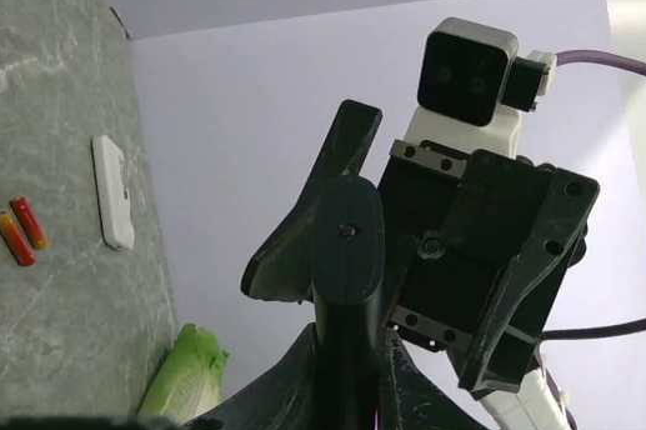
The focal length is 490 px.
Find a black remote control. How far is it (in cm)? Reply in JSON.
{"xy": [350, 243], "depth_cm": 9.6}
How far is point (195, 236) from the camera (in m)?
0.809
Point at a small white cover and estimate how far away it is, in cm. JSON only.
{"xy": [113, 191], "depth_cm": 55.1}
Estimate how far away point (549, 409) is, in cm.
40.9
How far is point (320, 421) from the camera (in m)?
0.106
